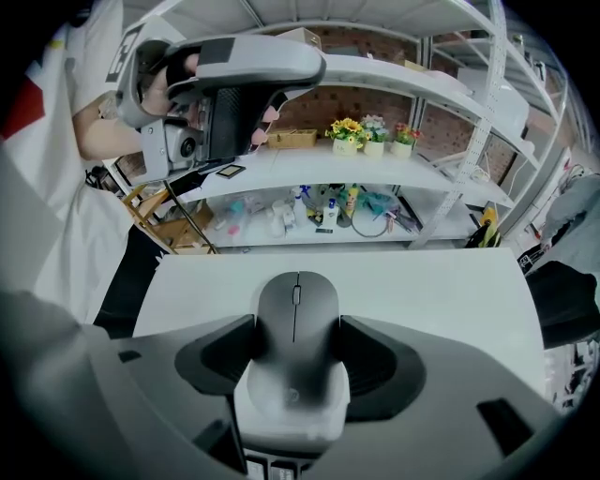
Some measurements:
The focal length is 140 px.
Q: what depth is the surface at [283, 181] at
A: 57.4 centimetres.
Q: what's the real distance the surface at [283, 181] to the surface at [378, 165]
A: 46.1 centimetres.
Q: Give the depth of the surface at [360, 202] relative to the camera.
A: 101.2 centimetres.
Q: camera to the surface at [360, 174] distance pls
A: 54.6 centimetres.
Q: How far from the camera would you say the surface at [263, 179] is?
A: 56.7 centimetres.
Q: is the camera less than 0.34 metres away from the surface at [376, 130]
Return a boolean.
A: False
